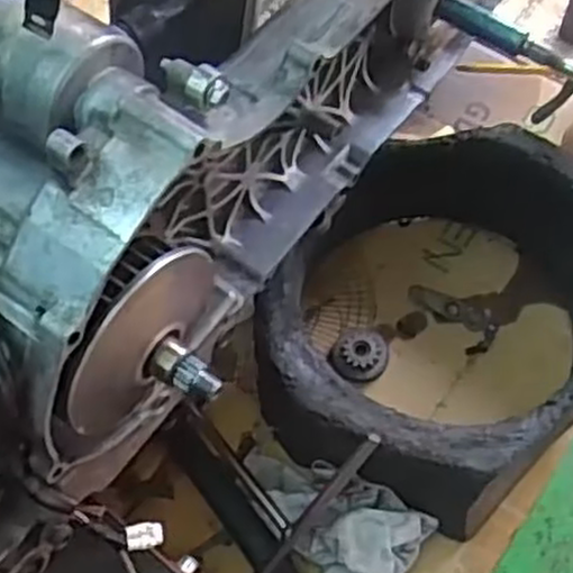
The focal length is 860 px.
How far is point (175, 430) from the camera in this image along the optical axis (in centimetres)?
65.8

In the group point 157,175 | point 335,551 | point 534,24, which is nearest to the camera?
point 157,175

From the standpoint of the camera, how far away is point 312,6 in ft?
1.43

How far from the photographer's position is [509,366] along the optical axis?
687mm

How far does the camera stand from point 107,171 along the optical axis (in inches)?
13.71

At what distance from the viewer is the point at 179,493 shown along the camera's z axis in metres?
0.65

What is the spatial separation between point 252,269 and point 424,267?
0.26 metres

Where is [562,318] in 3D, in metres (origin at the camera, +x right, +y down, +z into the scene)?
(0.224, 0.026, 0.697)

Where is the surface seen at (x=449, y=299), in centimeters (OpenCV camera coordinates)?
(13.7, 1.1, 72.1)

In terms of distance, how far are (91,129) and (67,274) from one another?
0.199 feet

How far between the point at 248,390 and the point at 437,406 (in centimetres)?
15.1

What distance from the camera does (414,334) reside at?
71.0 cm

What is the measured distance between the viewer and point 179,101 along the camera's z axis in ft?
1.27

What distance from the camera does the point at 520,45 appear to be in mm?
517

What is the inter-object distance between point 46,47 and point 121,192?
68 mm

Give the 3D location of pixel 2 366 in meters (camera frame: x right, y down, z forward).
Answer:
(-0.117, 0.033, 0.354)

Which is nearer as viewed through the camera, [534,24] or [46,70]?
[46,70]

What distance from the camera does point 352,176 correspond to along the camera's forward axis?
1.820 feet

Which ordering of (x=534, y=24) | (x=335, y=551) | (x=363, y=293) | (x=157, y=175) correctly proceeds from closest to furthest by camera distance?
(x=157, y=175) → (x=335, y=551) → (x=363, y=293) → (x=534, y=24)

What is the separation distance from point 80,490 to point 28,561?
0.05 m

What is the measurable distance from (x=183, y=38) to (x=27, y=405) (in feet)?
0.60

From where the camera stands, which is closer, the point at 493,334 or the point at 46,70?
the point at 46,70

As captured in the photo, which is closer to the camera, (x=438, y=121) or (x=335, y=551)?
(x=335, y=551)
